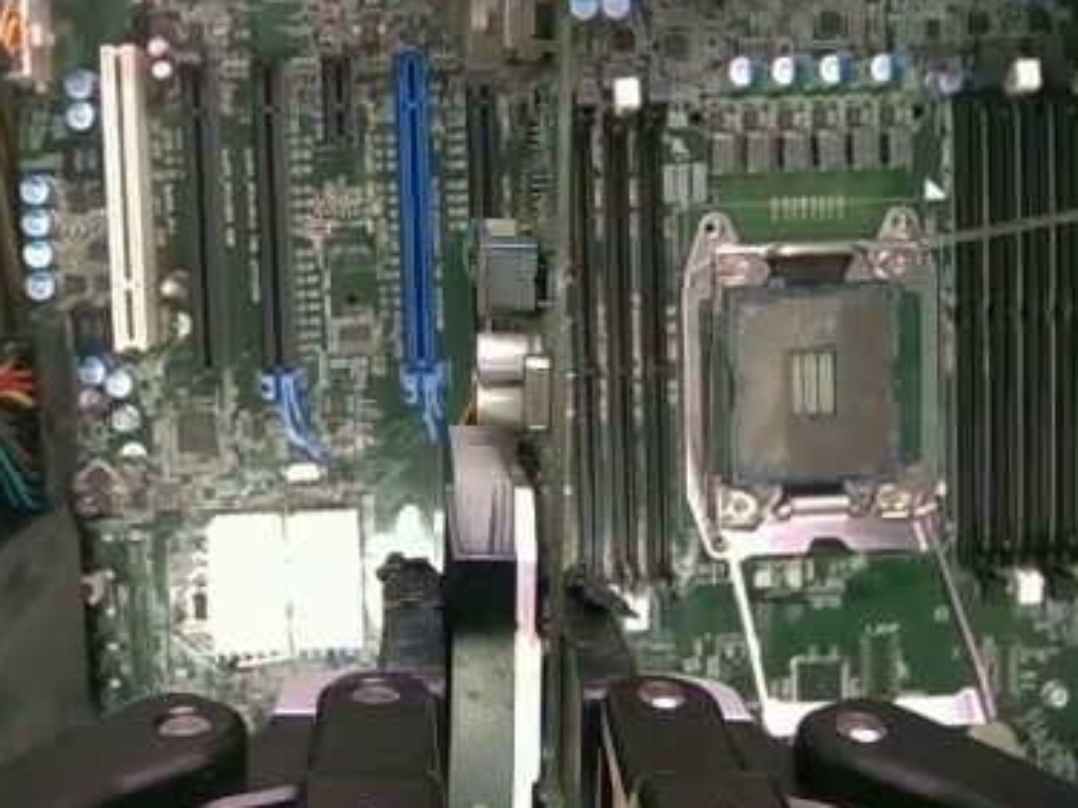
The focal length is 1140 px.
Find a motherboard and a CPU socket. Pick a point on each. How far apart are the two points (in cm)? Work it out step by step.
Motherboard: at (754, 242), depth ≈ 33.3 cm
CPU socket: at (806, 334), depth ≈ 33.3 cm
Difference across the image ≈ 3.1 cm
Depth difference = 33.3 - 33.3 = 0.0 cm
Distance = √(difference across the image² + depth difference²) = √(3.1² + 0.0²) = 3.1 cm
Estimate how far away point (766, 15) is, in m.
0.330
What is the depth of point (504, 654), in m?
0.131
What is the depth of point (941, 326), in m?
0.335
